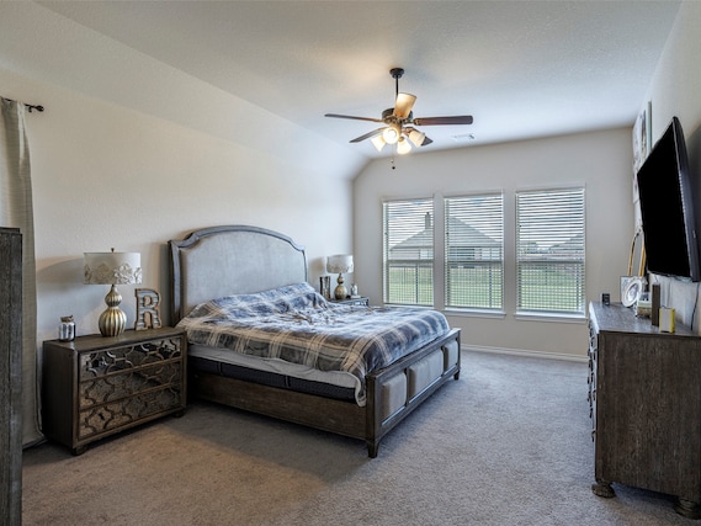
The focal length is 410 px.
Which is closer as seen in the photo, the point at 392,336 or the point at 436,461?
the point at 436,461

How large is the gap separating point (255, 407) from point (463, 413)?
1674 millimetres

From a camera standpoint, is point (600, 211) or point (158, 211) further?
point (600, 211)

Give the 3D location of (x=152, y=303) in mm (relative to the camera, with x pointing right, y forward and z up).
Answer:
(-1688, 3581, -347)

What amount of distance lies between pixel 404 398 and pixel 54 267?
274 cm

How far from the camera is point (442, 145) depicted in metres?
5.52

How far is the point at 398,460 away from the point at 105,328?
91.5 inches

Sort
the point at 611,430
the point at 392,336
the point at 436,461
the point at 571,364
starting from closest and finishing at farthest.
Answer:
the point at 611,430 → the point at 436,461 → the point at 392,336 → the point at 571,364

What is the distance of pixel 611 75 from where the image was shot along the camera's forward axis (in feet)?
10.9

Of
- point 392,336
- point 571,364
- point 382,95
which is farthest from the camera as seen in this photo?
point 571,364

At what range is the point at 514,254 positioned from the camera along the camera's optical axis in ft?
17.5

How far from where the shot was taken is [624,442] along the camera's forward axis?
2090 millimetres

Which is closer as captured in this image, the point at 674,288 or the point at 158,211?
the point at 674,288

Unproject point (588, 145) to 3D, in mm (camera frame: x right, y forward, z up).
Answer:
(2879, 4832, 1416)

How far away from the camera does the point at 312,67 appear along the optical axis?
3280mm

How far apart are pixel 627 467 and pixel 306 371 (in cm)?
198

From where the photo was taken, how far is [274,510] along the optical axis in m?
2.11

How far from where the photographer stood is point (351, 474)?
2442 mm

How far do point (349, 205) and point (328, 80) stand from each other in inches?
119

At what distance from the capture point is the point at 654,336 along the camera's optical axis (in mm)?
2026

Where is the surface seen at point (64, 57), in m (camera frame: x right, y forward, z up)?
(-1.99, 2.95, 1.43)

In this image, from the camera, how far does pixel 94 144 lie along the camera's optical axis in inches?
133

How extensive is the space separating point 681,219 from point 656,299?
0.56 metres
